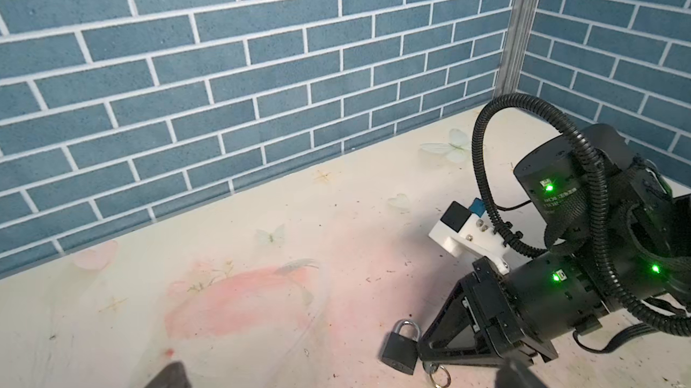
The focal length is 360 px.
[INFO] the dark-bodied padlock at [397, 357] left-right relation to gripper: right
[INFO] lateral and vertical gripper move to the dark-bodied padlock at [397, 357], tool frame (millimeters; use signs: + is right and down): (60, 223)
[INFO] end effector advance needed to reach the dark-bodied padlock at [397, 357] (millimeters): 174
